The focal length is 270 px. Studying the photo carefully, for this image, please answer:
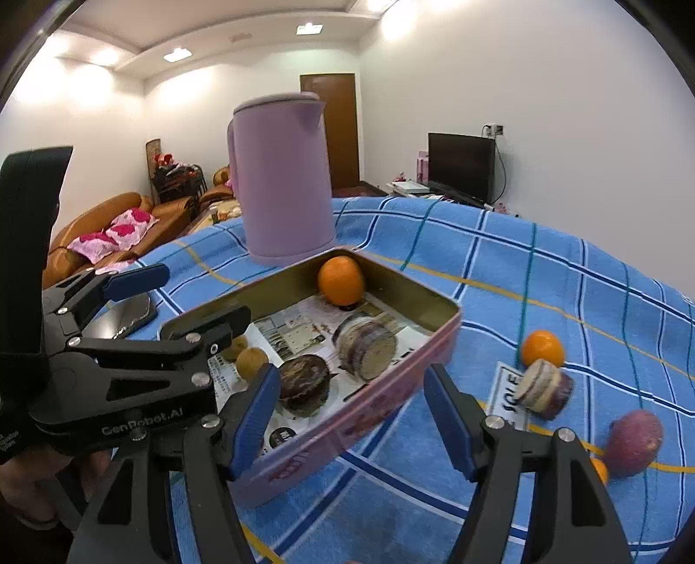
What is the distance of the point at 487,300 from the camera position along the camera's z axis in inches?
10.31

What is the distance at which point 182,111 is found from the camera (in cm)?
273.7

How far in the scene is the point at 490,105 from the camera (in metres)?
1.25

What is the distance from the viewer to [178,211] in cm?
249.1

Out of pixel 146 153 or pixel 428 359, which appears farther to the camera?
pixel 146 153

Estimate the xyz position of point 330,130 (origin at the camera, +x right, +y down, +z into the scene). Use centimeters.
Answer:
(-32.0, -266.2, 361.3)

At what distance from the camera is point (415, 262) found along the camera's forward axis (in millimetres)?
331

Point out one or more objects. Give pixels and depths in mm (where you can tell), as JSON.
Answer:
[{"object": "whole purple tuber", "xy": [636, 443]}, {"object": "orange", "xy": [341, 281], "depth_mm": 242}, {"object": "blue checked cloth", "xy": [564, 278], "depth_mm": 250}, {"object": "tin box", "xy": [438, 334], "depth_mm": 161}]

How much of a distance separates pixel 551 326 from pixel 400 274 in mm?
172

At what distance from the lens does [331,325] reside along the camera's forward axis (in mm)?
242

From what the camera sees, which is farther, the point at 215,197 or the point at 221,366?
the point at 215,197

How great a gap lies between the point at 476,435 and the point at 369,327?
4.63 inches

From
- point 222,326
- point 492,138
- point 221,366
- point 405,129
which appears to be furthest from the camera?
point 405,129

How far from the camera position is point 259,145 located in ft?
0.88

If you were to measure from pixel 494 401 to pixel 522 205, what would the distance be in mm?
1629

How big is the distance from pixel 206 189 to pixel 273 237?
13.413ft

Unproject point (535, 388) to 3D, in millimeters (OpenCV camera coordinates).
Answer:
(123, 60, 139)

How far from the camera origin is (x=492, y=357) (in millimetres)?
195
